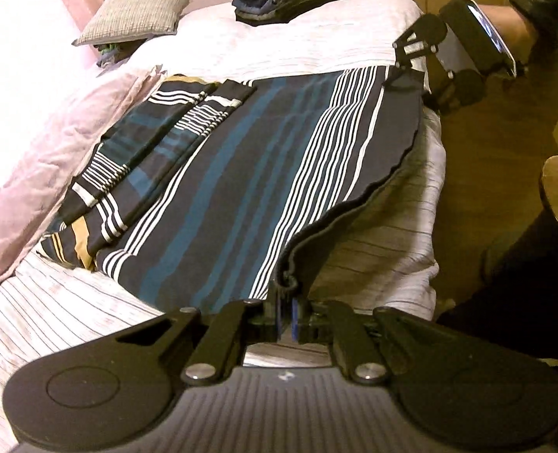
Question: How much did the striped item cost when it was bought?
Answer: The photo doesn't show what it cost.

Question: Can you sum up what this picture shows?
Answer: Two black grippers, one at the bottom edge and one at the upper right, hold a dark striped piece of fabric stretched over a bed.

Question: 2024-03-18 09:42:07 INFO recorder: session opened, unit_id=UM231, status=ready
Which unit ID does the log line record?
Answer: UM231

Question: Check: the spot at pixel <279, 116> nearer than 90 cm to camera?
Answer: Yes

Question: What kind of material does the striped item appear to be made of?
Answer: Soft woven or knitted fabric

